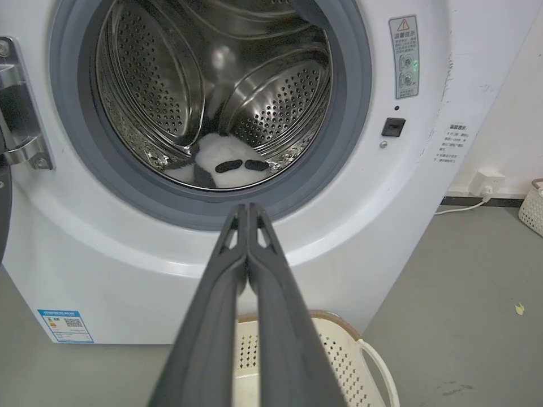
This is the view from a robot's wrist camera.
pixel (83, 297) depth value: 41.7 centimetres
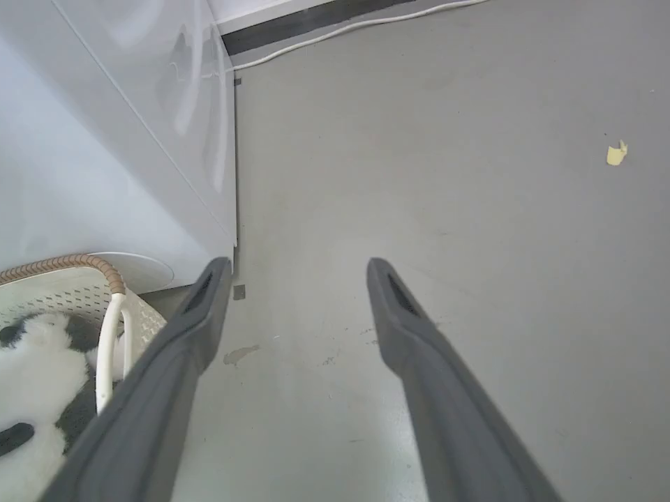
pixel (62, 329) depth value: 33.8 centimetres
